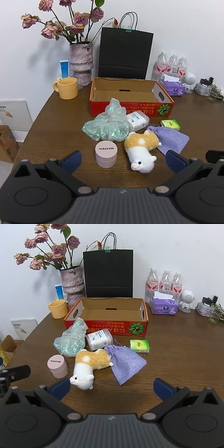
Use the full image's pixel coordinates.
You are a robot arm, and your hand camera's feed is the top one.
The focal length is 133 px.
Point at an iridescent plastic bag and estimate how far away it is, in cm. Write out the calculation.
Pixel: (107, 124)
Endpoints: (94, 140), (126, 111)
Span in the image = √((126 − 94)² + (140 − 111)²) = 43 px
Actual span ≈ 13.1 cm
Depth = focal length × actual span / span in the image = 133 × 13.1 / 43 = 40.5 cm
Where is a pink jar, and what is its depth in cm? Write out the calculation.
Pixel: (106, 154)
Endpoints: (95, 154), (117, 154)
Span in the image = 117 − 95 = 22 px
Actual span ≈ 5.3 cm
Depth = focal length × actual span / span in the image = 133 × 5.3 / 22 = 32.0 cm
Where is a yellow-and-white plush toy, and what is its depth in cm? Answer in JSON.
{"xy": [141, 150], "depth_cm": 32.8}
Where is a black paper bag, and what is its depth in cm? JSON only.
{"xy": [125, 53], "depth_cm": 59.4}
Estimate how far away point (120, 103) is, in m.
0.467
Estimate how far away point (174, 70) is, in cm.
73.6
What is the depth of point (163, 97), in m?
0.594
